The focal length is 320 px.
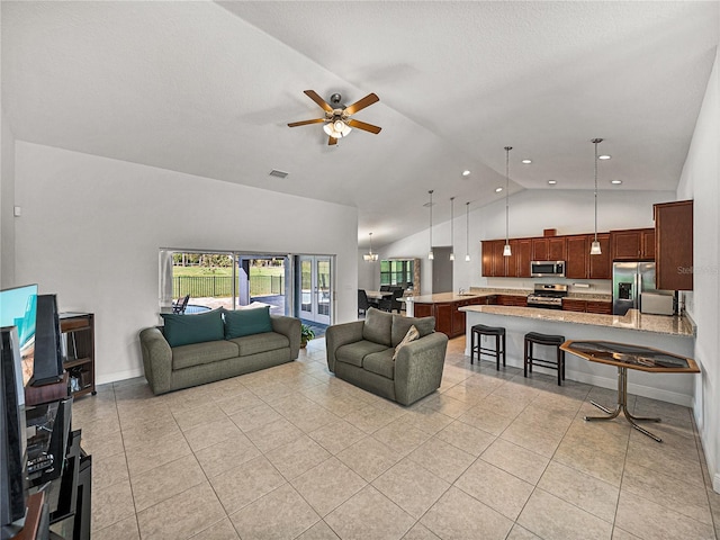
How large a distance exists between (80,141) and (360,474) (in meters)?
4.50

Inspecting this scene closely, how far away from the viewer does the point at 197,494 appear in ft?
7.04

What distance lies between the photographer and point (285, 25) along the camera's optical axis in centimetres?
243

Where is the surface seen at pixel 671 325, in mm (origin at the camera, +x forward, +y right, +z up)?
(3730, 3622, -649)

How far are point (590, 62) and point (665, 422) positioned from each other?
3301mm

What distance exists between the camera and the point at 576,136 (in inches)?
142

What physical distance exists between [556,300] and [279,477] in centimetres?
678

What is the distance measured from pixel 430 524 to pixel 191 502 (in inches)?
59.6

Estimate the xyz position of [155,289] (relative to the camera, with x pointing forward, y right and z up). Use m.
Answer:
(4.48, -2.86, -0.28)

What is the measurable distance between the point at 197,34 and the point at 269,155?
2.00 m

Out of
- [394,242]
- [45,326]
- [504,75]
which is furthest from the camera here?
[394,242]

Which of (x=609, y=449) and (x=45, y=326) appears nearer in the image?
(x=45, y=326)

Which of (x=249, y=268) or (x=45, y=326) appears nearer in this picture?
(x=45, y=326)

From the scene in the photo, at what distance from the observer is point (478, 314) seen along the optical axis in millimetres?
5258

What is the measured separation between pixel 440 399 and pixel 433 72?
128 inches

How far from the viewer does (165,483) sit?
225 centimetres

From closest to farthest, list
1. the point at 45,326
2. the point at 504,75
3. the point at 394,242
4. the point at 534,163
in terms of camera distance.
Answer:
1. the point at 45,326
2. the point at 504,75
3. the point at 534,163
4. the point at 394,242

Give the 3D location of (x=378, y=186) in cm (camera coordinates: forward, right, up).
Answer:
(605, 35, 158)

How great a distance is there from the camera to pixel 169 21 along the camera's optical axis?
237 centimetres

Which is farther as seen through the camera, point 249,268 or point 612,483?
point 249,268

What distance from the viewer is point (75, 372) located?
12.1 ft

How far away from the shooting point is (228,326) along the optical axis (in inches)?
183

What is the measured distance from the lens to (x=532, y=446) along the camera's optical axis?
269cm
